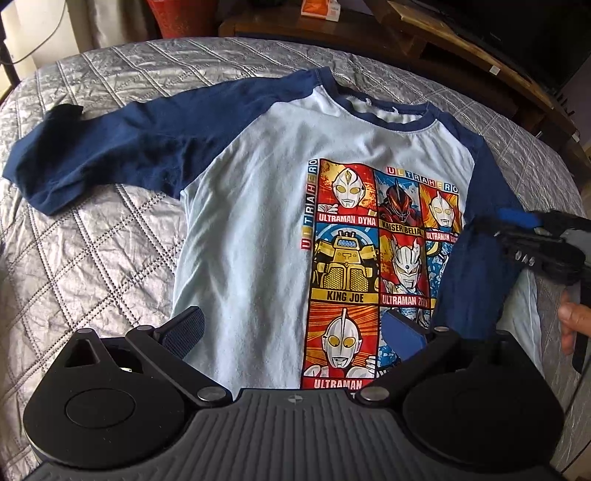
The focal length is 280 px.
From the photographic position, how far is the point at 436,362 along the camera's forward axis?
0.233 ft

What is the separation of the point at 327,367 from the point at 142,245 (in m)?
0.170

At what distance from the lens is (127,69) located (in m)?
0.282

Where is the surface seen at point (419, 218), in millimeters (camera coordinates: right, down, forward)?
(120, -28, 246)

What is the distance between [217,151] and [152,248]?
0.343 feet

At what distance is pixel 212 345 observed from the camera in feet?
0.576

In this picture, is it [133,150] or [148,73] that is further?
[148,73]

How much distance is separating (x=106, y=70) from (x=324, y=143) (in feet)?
1.165

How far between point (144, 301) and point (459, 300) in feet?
0.842

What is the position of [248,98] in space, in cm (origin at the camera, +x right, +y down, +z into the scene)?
(-5.1, -16.7, 27.3)

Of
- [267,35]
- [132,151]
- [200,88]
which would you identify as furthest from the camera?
[267,35]

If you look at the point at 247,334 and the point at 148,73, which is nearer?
the point at 247,334

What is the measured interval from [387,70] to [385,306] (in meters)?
0.374

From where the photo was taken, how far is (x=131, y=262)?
0.190m

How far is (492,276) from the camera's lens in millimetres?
226

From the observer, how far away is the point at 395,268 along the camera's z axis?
219 mm

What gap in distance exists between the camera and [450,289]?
21.2 cm

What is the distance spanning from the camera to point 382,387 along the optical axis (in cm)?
6.2

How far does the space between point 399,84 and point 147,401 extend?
45.1 centimetres

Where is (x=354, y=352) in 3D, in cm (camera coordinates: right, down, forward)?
(4.4, 7.6, 18.9)

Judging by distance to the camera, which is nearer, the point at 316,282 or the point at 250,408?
the point at 250,408

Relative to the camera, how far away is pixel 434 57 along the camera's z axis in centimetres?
69.7

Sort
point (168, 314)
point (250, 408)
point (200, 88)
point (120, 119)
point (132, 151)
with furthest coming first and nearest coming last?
point (200, 88) > point (120, 119) > point (132, 151) > point (168, 314) > point (250, 408)
